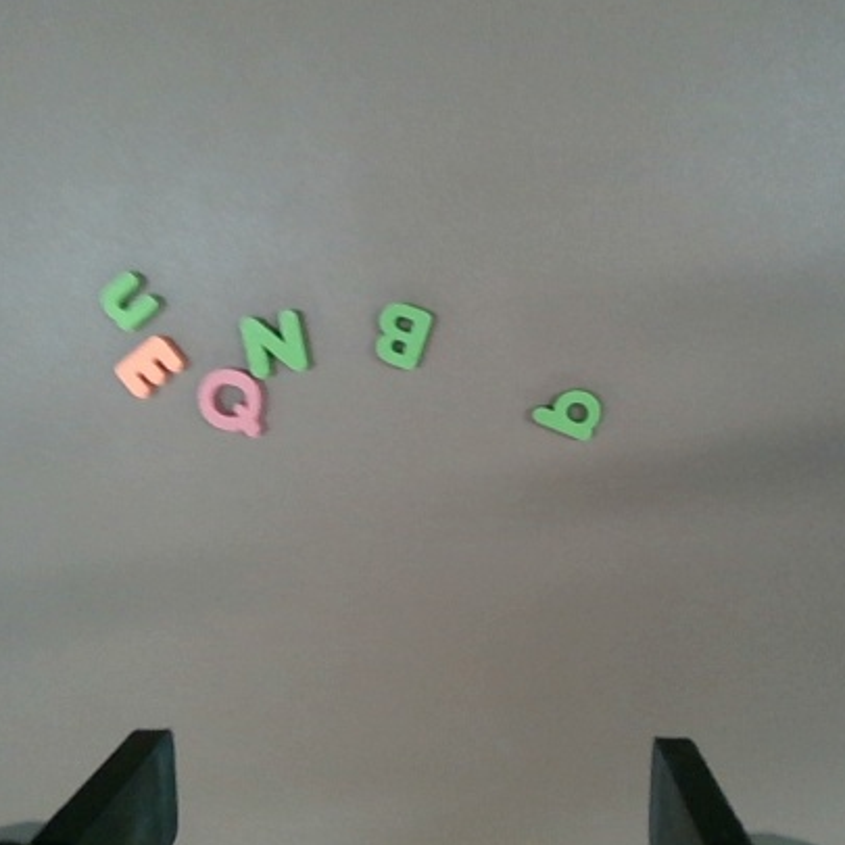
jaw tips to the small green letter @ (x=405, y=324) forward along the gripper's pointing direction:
27 cm
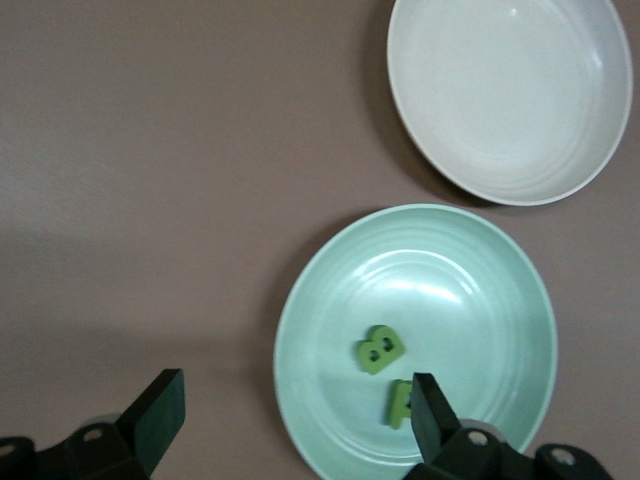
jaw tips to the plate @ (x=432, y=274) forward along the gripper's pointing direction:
12 cm
